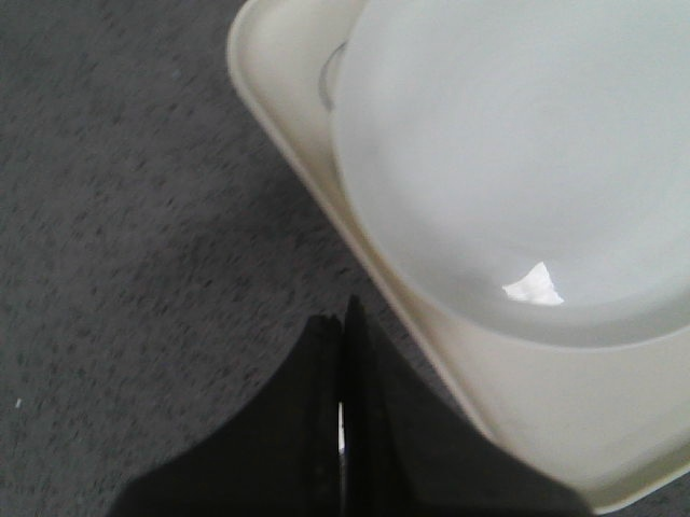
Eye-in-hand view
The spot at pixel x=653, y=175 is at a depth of 8.8 inches.
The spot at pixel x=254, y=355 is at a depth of 9.8 inches.
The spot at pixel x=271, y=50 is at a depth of 9.7 inches.
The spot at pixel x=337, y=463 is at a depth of 2.8 inches.
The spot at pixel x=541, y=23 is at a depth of 9.1 inches.
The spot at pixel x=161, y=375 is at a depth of 10.0 inches.
